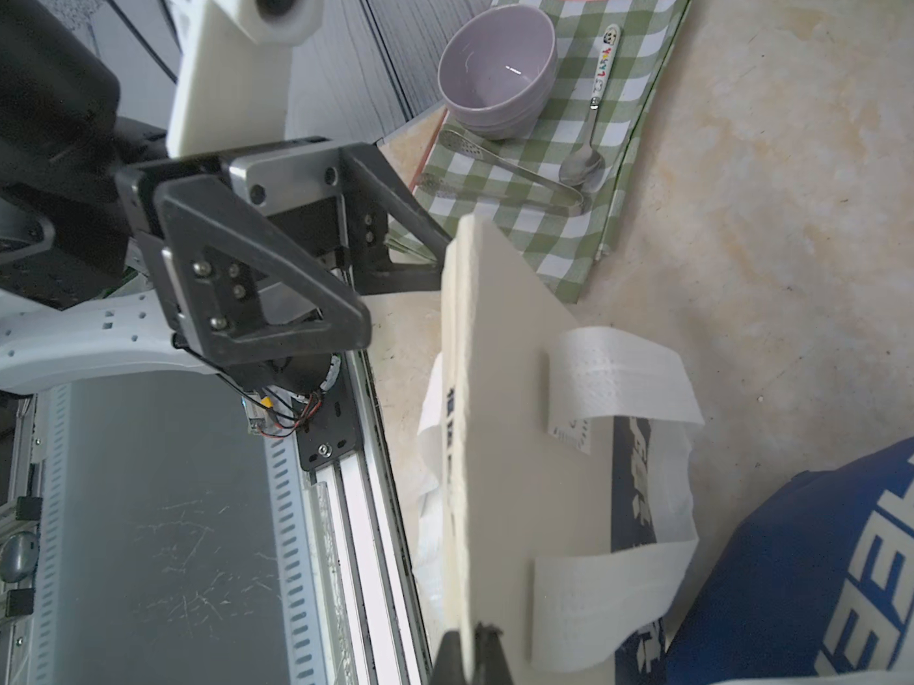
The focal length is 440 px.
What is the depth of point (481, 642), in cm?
8.5
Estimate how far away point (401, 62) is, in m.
0.511
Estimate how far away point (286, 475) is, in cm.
45.1
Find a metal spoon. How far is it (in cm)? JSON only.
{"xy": [587, 159], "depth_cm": 39.6}
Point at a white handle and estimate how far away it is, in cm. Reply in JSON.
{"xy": [613, 29], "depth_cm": 42.0}
